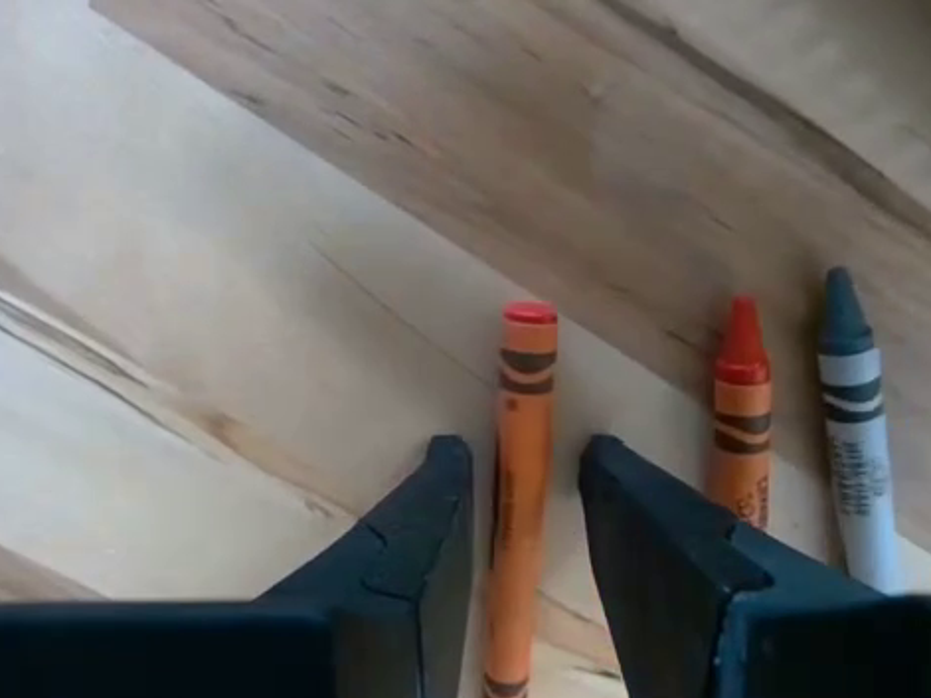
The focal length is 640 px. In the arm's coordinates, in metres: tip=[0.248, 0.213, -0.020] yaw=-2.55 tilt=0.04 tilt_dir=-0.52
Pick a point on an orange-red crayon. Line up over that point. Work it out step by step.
Orange-red crayon: pixel (530, 333)
Spot straight below the gripper: (537, 464)
Offset right in the image ≈ -0.002 m
Offset up in the image ≈ 0.027 m
Image right, in the arm's axes = (cos(yaw), sin(yaw)) = (cos(-2.55), sin(-2.55)) = (-0.830, -0.558)
Image up, in the arm's axes = (-sin(yaw), cos(yaw)) = (0.558, -0.830)
Move = offset right × image right + offset up × image up = -0.002 × (-0.830, -0.558) + 0.027 × (0.558, -0.830) = (0.017, -0.021) m
New position = tip + move = (0.248, 0.213) + (0.017, -0.021) = (0.265, 0.192) m
Distance to move = √(0.017² + (-0.021)²) = 0.027 m
Already lined up (within 0.02 m)? 0.027 ≥ 0.02, so no
